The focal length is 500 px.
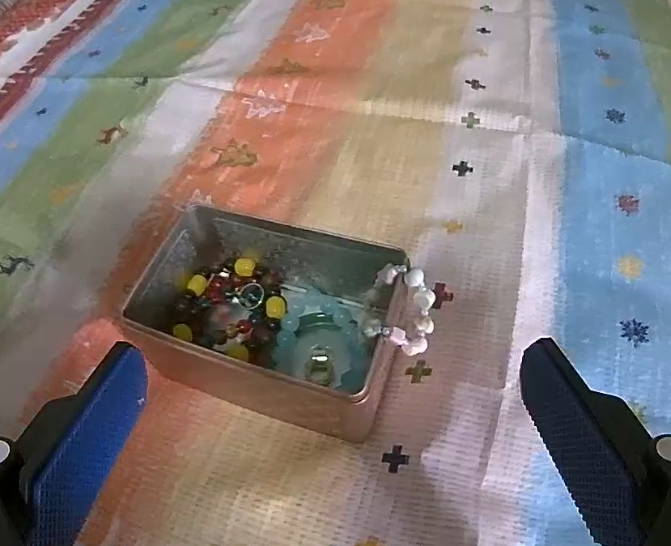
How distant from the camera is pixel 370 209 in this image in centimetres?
37.0

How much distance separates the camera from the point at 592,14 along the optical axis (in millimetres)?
510

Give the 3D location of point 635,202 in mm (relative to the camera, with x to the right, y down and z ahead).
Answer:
(242, -51, 347)

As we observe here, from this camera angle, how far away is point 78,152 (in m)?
0.426

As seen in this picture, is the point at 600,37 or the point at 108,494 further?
the point at 600,37

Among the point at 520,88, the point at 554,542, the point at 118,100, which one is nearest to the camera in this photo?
the point at 554,542

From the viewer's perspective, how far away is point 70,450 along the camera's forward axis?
7.9cm

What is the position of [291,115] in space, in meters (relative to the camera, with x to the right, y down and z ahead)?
(-0.040, -0.141, 0.433)

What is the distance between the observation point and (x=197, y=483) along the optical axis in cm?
25.3

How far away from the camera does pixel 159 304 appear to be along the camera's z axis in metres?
0.289

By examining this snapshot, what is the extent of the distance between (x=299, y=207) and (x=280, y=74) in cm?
17.7

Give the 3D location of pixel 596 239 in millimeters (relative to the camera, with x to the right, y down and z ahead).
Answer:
(194, -21, 335)

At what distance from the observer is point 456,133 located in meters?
0.401

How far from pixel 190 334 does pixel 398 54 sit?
350 mm

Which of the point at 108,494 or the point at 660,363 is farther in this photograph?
the point at 660,363

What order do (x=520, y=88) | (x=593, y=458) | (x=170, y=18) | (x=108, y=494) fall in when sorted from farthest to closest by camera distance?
(x=170, y=18) → (x=520, y=88) → (x=108, y=494) → (x=593, y=458)

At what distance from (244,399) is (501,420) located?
0.145 meters

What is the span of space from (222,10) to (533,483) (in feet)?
1.961

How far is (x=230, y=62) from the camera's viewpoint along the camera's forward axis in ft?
1.593

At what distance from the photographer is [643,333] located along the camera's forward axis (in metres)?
0.290

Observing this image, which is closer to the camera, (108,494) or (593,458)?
(593,458)

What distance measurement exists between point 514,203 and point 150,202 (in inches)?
11.19

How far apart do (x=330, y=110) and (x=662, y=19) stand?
49.6cm
